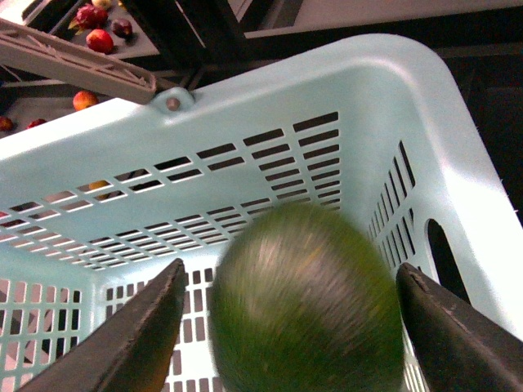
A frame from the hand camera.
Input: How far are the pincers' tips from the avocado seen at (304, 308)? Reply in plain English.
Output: Estimated at 1.8 cm.
